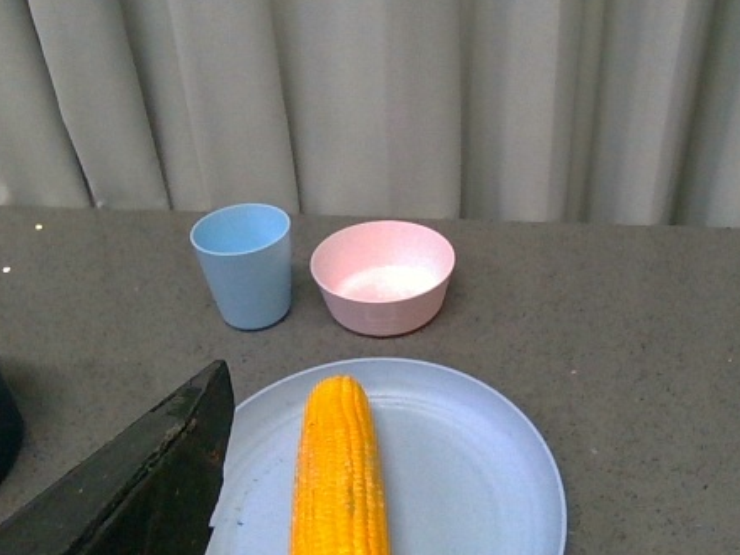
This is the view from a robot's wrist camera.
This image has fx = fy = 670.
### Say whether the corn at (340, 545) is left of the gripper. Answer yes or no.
yes

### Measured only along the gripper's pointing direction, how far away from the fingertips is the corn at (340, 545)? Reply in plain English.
Around 5.1 inches forward.

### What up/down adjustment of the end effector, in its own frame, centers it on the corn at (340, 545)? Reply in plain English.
Nudge it 9.1 inches down.

